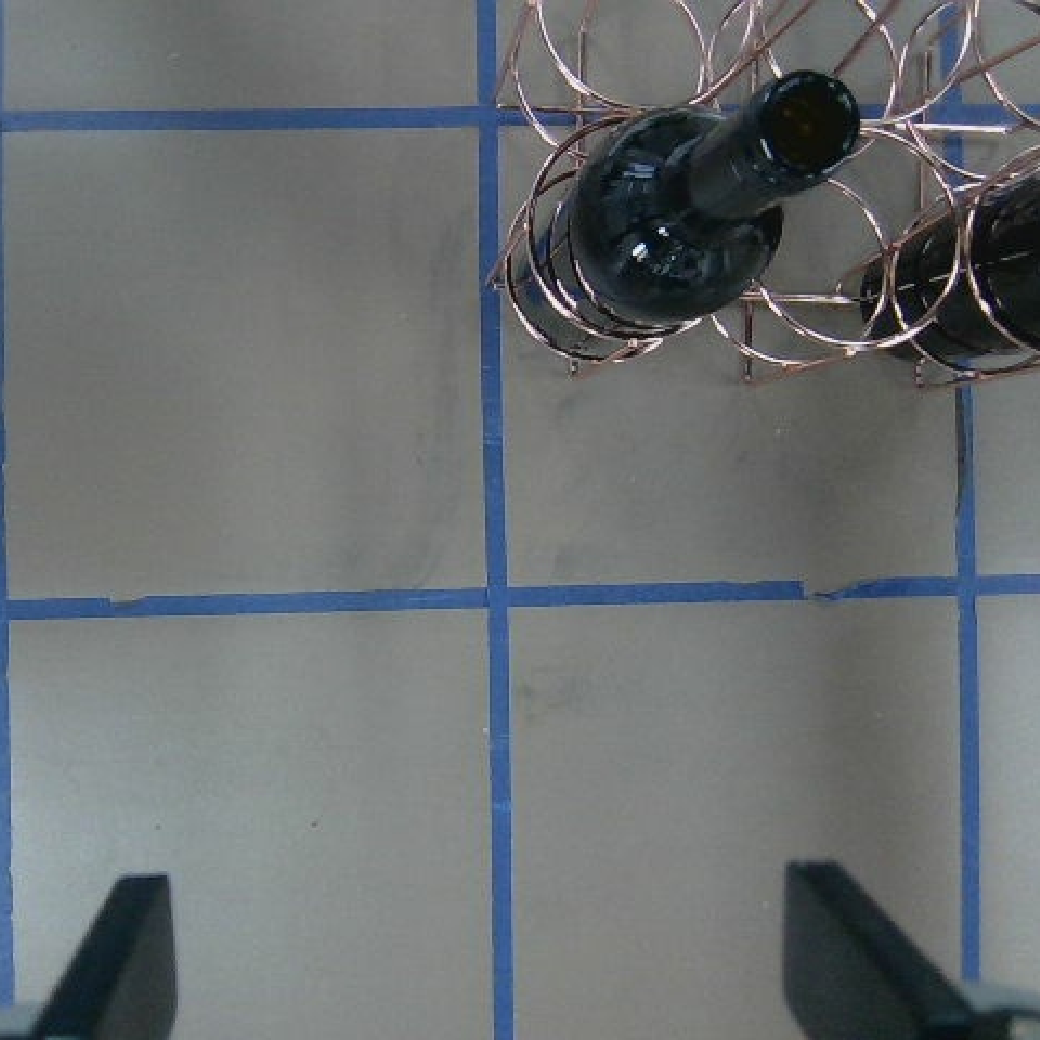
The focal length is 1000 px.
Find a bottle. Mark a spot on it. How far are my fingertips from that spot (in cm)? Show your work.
Where the fingertips would meet: pixel (472, 889), depth ≈ 16.0 cm
Bottle: pixel (664, 228), depth ≈ 31.6 cm
Ahead = object depth - fingertip depth = 31.6 - 16.0 = 15.6 cm
Right of the fingertips ≈ 7.1 cm
Down from the fingertips ≈ -15.0 cm
Distance = √(ahead² + right² + down²) = √(15.6² + 7.1² + (-15.0)²) = 22.8 cm
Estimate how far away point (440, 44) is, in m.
0.495
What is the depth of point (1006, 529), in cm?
50.6
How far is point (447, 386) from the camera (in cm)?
49.6
